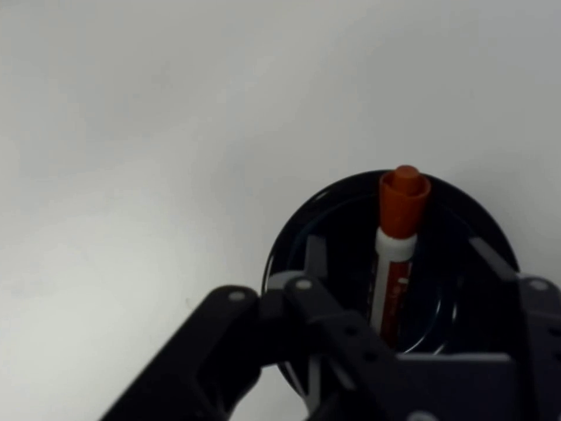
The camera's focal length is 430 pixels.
How far away does the marker at (400, 213) sit from the point where this was shot?
A: 44.6 cm
B: 72.4 cm
C: 16.9 cm
D: 27.4 cm

C

What's the depth of pixel (293, 116) in this frame?
A: 54.6 cm
B: 28.0 cm

B

Which lies at the greater depth: pixel (497, 275) or pixel (450, 175)?
A: pixel (450, 175)
B: pixel (497, 275)

A

whether pixel (40, 303) is farther from the viewer than pixel (339, 367)
A: No
B: Yes

B

camera to pixel (234, 227) distance pls
A: 118.4 cm
B: 56.8 cm
C: 27.3 cm

C

If you measured straight from pixel (450, 175) to the marker at (400, 213) with a ruler, what would you get?
A: 21.5 cm
B: 40.7 cm
C: 11.3 cm

C

Estimate depth: pixel (535, 237).
A: 12.5 cm
B: 25.1 cm

B

